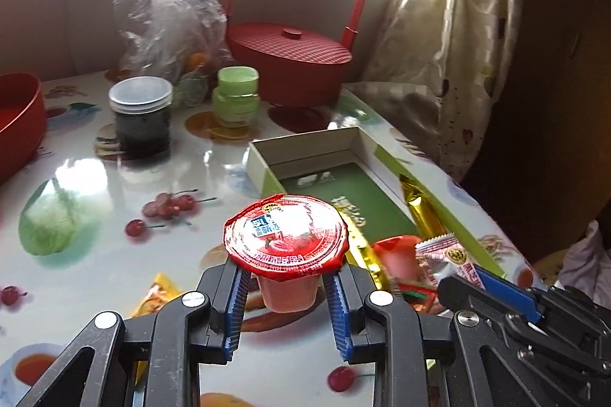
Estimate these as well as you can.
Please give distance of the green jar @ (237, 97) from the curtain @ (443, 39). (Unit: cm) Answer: 57.1 cm
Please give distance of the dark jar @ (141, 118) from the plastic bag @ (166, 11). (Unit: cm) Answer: 14.7 cm
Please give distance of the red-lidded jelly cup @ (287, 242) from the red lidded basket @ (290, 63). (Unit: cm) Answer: 33.5 cm
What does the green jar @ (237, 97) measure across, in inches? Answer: 2.2 in
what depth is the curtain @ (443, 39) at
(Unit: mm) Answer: 596 mm
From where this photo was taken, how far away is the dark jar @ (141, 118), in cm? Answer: 27.3 cm
